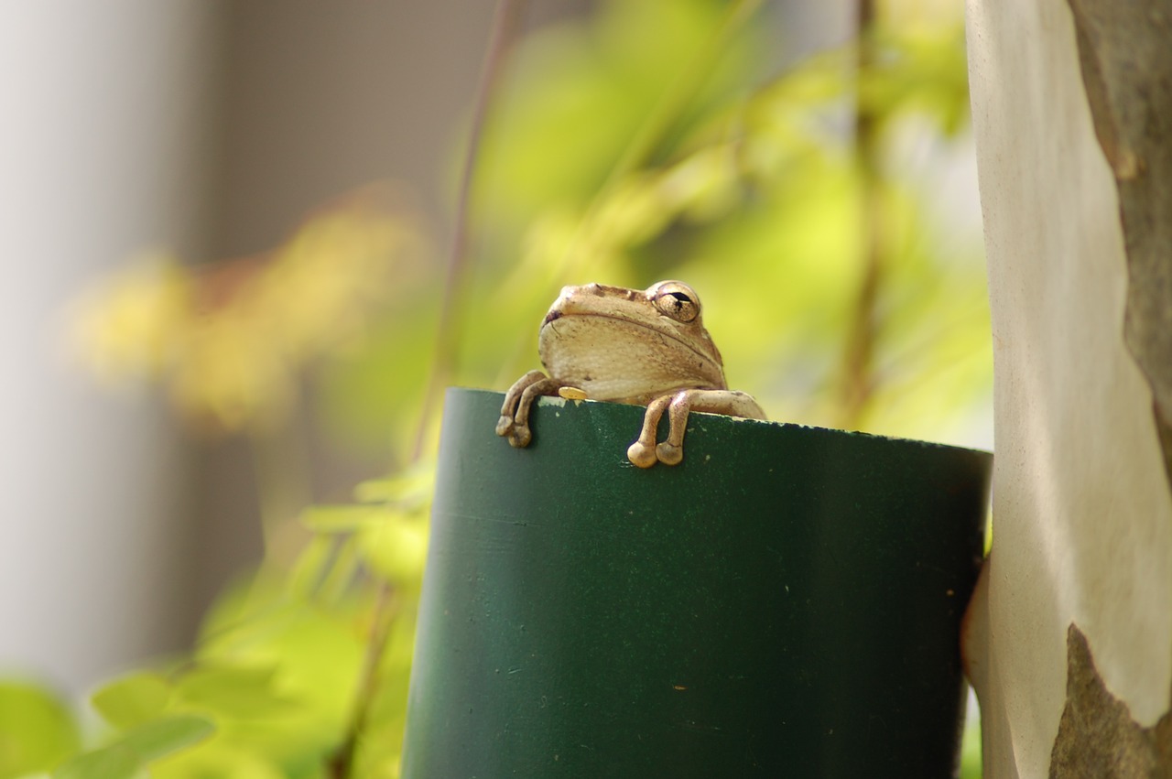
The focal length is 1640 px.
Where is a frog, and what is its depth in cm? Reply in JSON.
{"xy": [630, 364], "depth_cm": 28.3}
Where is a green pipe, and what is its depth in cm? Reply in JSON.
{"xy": [689, 600], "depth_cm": 24.8}
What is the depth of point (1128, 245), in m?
0.220
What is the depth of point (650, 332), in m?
0.283
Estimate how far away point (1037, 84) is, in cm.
23.2
